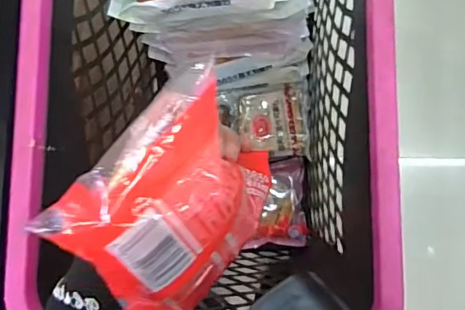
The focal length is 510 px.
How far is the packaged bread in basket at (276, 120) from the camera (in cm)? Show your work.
Edges: (233, 122), (308, 122)
Real size ≈ 12.6 cm
Apparent size = 308 − 233 = 75 px
Depth = focal length × real size ÷ apparent size = 510 × 12.6 ÷ 75 = 85.7 cm
